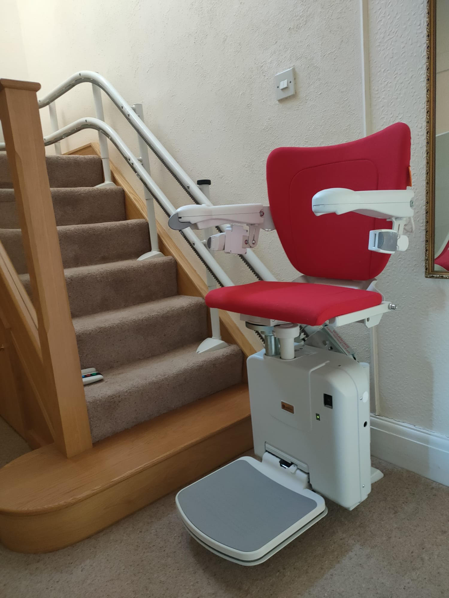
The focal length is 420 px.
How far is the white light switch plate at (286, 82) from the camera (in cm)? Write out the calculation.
Endpoints: (284, 70), (286, 97)
Physical size: about 10.7 cm
Apparent size = sqrt((286 - 284)^2 + (97 - 70)^2) = 27 px
Distance from the camera = focal length * physical size / apparent size = 420 * 10.7 / 27 = 166.4 cm
